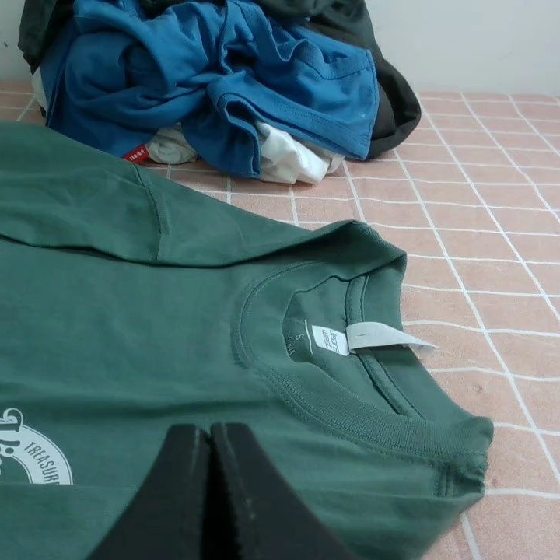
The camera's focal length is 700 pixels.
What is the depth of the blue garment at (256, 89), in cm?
54.7
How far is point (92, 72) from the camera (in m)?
0.526
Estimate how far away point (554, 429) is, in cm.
33.0
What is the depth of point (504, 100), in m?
0.705
